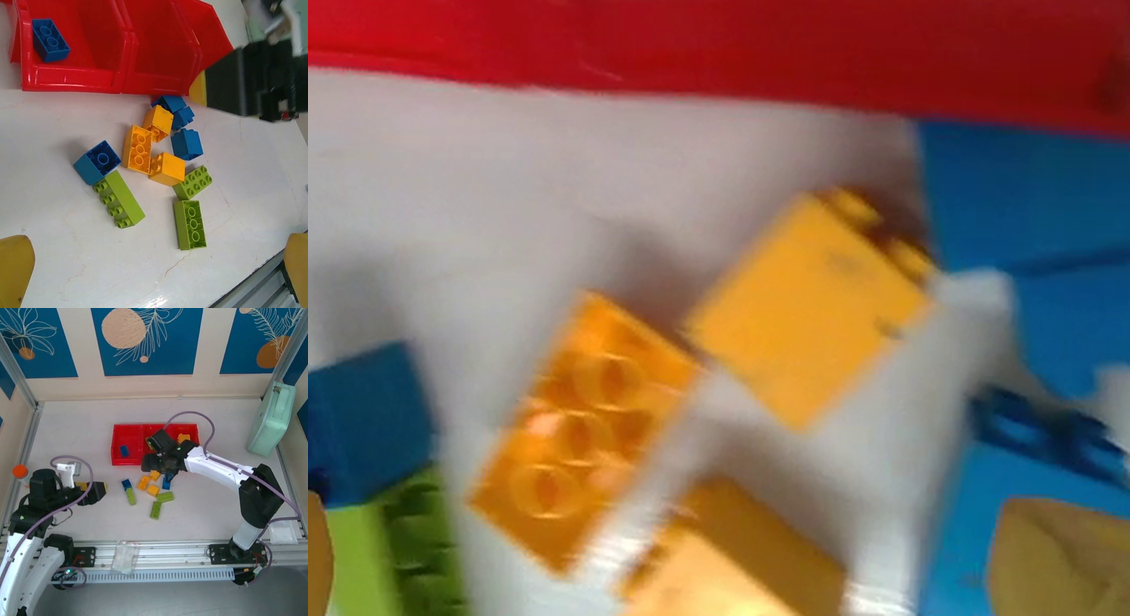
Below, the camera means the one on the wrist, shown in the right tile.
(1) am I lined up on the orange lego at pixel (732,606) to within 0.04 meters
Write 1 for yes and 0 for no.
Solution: 0
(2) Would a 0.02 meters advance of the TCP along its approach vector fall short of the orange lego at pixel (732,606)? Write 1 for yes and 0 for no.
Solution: 1
